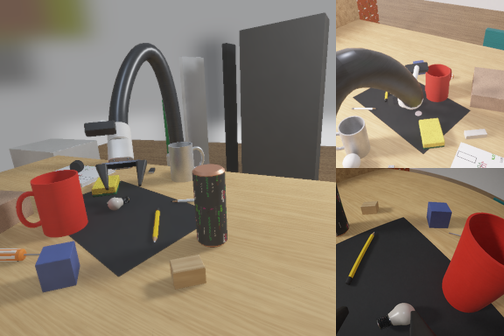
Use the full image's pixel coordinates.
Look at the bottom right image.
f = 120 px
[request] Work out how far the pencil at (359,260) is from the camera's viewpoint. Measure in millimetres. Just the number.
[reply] 203
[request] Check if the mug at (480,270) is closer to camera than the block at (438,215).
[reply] Yes
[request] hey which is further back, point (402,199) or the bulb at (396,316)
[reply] point (402,199)
